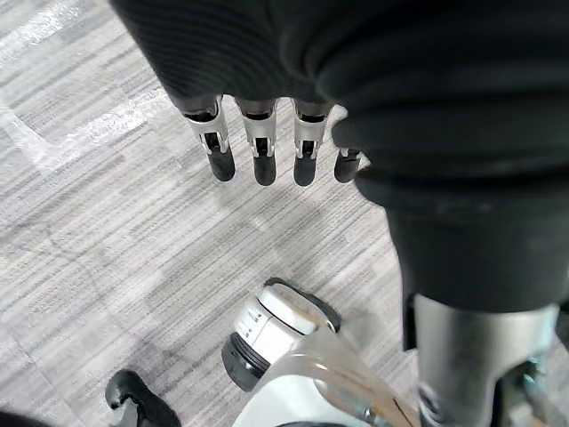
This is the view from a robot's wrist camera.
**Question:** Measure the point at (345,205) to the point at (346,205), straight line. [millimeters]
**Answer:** 3 mm.

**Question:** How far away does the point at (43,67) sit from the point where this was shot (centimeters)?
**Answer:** 55.1 cm.

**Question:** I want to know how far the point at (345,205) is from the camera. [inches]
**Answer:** 24.4 in.

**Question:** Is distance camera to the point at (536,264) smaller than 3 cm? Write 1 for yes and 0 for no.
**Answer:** 0

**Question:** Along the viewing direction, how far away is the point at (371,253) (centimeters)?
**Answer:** 62.0 cm.

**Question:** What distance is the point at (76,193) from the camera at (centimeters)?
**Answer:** 54.7 cm.

